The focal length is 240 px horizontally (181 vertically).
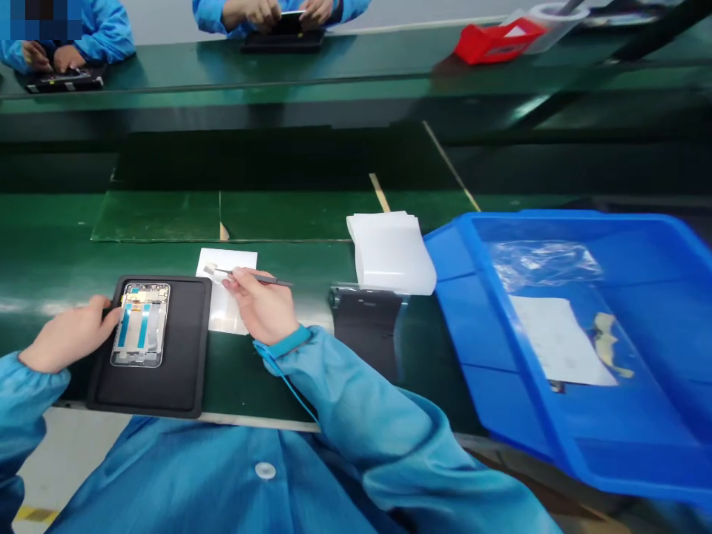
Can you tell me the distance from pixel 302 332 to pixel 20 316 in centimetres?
46.0

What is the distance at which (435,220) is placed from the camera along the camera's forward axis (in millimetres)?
556

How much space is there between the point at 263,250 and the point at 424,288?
0.25 m

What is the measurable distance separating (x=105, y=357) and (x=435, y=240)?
559mm

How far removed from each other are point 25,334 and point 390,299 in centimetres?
59.6

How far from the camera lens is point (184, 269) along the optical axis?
32.4 centimetres

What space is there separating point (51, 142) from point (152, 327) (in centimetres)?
143.7

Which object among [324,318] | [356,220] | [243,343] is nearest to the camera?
[243,343]

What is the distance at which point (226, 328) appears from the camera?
0.33 metres

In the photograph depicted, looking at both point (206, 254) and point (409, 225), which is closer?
point (206, 254)

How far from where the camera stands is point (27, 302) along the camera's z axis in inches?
7.22

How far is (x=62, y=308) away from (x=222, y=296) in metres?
0.27

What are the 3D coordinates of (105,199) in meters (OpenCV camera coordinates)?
(-0.443, -0.184, 0.301)

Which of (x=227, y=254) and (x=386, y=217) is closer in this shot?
(x=227, y=254)

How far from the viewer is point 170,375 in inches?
10.15

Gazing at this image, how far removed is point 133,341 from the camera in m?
0.25

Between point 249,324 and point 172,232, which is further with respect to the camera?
point 172,232

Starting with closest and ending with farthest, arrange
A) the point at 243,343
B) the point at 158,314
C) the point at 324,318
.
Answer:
1. the point at 158,314
2. the point at 243,343
3. the point at 324,318

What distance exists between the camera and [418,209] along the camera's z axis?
0.56 metres

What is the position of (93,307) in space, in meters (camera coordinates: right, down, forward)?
(-0.311, 0.079, 0.196)

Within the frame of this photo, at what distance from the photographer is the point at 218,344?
1.071 ft

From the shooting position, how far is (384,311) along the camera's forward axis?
43.5 centimetres

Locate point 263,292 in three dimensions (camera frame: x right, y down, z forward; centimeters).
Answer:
(-9.7, 4.4, 29.1)
